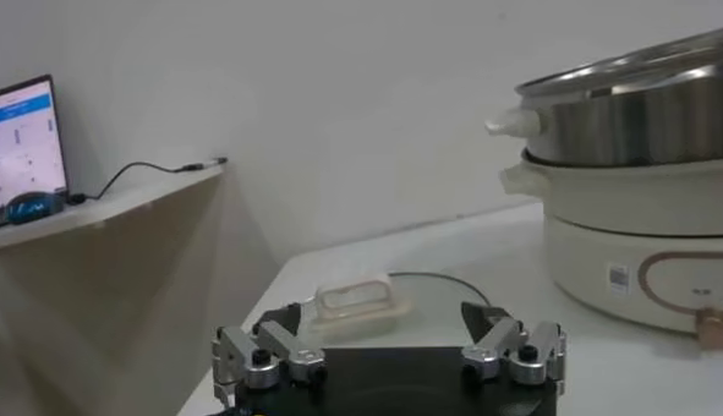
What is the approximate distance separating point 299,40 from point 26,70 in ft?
1.797

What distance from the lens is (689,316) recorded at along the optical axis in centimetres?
30.4

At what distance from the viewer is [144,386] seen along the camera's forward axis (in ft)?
3.144

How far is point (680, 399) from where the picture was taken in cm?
27.0

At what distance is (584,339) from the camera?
1.152ft

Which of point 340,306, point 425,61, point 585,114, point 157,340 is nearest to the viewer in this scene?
point 585,114

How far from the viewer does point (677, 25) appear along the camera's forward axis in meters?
0.635

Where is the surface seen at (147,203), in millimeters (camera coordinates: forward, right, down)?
(550, -295, -6)

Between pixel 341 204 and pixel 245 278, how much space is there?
0.878 feet

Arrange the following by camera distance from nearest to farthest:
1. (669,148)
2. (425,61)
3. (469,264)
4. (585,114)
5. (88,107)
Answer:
(669,148) → (585,114) → (469,264) → (425,61) → (88,107)

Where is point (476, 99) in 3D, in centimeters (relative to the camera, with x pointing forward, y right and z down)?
(69.9, 19.9, -18.7)

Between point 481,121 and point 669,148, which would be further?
point 481,121

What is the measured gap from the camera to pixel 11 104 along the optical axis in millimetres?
767

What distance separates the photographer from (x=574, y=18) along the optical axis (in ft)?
2.127

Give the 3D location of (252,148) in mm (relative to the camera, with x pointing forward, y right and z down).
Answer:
(769, -208, -113)

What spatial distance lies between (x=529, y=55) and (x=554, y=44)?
43mm

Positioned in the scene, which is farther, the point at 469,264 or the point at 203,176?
the point at 203,176

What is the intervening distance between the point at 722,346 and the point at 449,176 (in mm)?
484

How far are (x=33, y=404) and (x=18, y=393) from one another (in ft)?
0.150

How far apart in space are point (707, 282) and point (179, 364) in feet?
3.225

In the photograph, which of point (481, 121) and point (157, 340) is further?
point (157, 340)

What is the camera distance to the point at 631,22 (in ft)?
2.104

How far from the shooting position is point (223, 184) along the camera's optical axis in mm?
794
